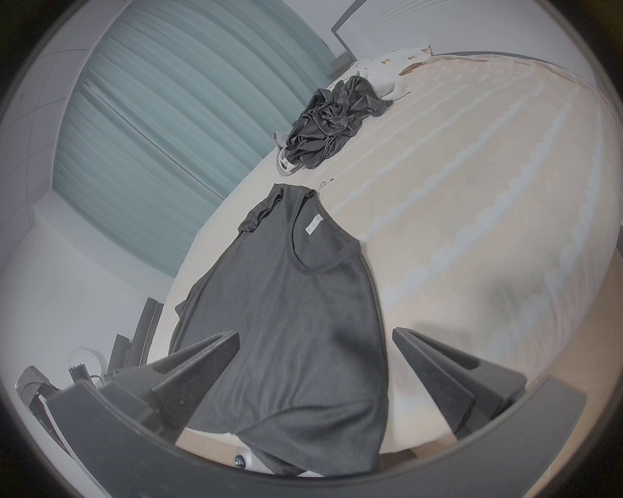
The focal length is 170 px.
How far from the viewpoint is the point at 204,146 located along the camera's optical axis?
1.233m

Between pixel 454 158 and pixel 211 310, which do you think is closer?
pixel 454 158

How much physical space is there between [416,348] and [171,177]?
2.064 meters

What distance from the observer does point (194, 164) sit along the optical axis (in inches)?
51.59

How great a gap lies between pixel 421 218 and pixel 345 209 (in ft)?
0.346

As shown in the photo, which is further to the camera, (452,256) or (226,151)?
(226,151)

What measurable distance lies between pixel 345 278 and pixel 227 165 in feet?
5.600

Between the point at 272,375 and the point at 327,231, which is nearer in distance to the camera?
the point at 272,375

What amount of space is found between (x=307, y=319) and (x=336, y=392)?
0.077 m

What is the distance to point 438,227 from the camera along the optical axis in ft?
0.425

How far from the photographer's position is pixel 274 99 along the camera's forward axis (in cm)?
111.7

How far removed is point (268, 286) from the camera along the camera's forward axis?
0.240 metres

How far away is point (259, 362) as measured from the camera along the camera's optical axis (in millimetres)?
172

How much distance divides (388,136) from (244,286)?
0.387 meters

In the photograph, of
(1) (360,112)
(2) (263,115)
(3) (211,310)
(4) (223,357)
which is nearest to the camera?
(4) (223,357)

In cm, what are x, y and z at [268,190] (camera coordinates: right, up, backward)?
(-14.1, 19.4, -52.9)

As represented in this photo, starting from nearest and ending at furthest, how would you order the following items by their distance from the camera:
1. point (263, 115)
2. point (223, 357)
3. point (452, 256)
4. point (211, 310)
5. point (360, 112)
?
point (223, 357)
point (452, 256)
point (211, 310)
point (360, 112)
point (263, 115)

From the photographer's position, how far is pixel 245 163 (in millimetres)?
1436

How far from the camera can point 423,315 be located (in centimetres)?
10.5

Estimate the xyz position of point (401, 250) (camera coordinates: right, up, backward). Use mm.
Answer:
(85, -1, -145)

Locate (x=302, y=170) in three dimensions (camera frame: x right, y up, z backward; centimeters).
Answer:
(-2.3, 21.2, -42.9)

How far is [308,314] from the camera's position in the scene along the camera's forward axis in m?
0.171

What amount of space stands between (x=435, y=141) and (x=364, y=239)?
7.37 inches
